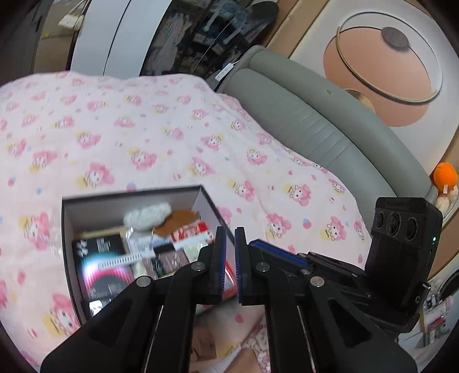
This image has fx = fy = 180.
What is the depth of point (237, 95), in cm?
112.5
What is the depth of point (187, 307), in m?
0.055
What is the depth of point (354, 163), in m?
0.683
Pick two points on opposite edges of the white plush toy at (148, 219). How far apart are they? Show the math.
Actual size ≈ 4.3 cm
Edges: (145, 207), (151, 229)
Size in the image = √((151 − 145)² + (229 − 207)²) = 23 px
